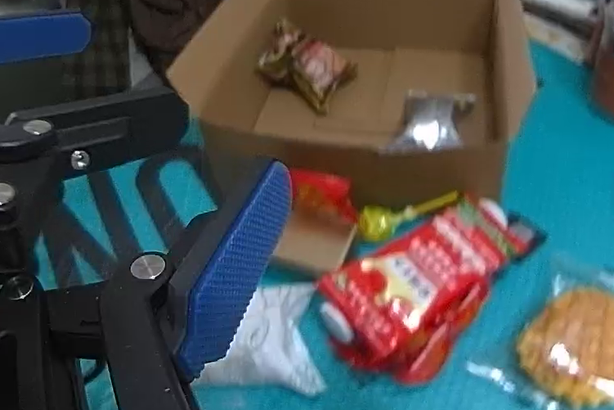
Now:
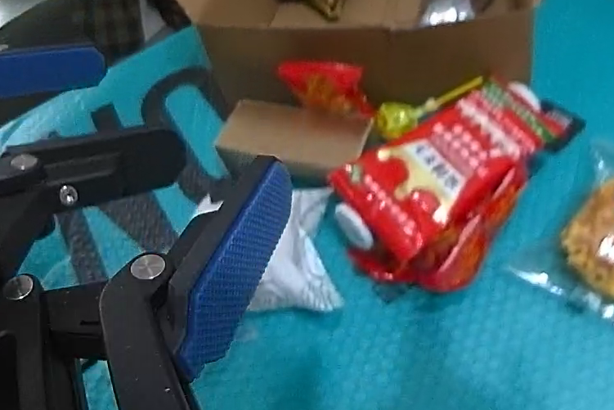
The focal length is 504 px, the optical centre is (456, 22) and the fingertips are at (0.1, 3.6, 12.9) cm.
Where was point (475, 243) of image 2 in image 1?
[441, 346]
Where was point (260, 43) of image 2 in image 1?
[255, 145]
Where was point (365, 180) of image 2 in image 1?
[349, 286]
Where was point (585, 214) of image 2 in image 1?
[539, 323]
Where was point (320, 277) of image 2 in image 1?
[305, 362]
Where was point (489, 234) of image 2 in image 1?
[453, 337]
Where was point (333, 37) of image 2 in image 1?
[324, 150]
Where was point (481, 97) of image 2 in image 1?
[454, 216]
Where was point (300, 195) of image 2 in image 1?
[290, 287]
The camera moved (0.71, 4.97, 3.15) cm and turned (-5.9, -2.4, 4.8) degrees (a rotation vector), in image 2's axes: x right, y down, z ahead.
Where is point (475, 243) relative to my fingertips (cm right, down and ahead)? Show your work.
Match in image 1: (441, 346)
Lens distortion: too large to triangulate
Depth ~ 23.2 cm
Right of the camera ~ 0.9 cm
Down from the camera ~ 10.9 cm
Offset = (right, down, depth) - fingertips = (0.9, 10.9, 23.2) - (0.1, 3.6, 12.9) = (0.8, 7.3, 10.3) cm
Between the fingers? no
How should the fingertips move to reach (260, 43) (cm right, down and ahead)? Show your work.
Match in image 1: (255, 145)
Lens distortion: too large to triangulate
Depth ~ 31.1 cm
Right of the camera ~ -12.8 cm
Down from the camera ~ 1.4 cm
Offset = (right, down, depth) - fingertips = (-12.8, 1.4, 31.1) - (0.1, 3.6, 12.9) = (-12.9, -2.2, 18.2) cm
Between the fingers? no
